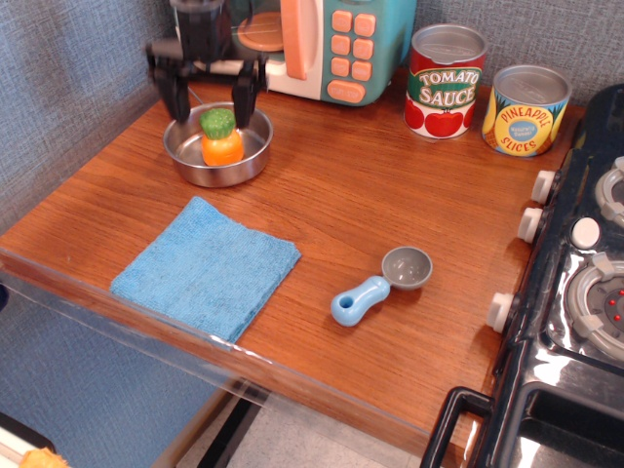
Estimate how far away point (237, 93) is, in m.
0.477
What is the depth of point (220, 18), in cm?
45.7
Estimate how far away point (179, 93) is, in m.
0.500
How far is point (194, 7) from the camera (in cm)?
42.6
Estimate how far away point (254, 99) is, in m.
0.507
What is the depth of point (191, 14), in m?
0.439
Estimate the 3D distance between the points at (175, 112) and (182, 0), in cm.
9.9
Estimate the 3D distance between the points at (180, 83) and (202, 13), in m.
0.078
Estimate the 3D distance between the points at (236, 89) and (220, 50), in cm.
3.2
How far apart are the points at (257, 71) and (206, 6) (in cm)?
6.7
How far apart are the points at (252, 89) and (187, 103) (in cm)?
7.5
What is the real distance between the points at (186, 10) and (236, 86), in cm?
7.0
